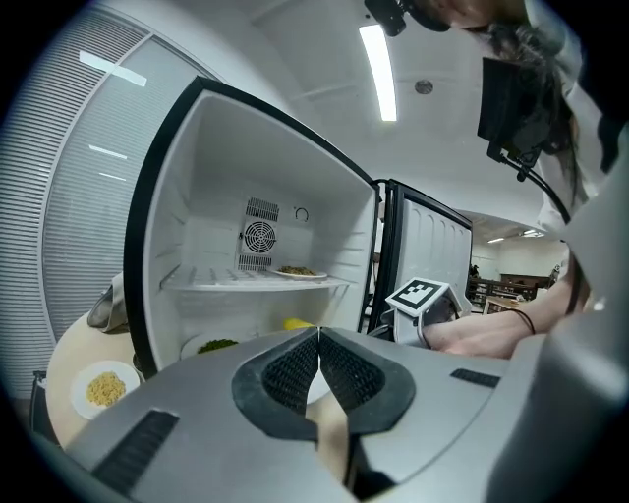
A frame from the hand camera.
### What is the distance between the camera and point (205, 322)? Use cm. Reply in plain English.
Seen from the camera, point (205, 322) lies at a depth of 29.2cm.

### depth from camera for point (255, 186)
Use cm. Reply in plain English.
In camera coordinates, point (255, 186) has a depth of 34.1cm.

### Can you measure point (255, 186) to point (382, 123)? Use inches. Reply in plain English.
The actual distance between point (255, 186) and point (382, 123) is close to 137.1in.

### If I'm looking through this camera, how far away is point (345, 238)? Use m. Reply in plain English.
Looking through the camera, point (345, 238) is about 0.388m away.

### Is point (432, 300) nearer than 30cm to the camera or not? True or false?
true

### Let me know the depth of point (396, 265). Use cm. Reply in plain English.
The distance from the camera to point (396, 265) is 30.7cm.

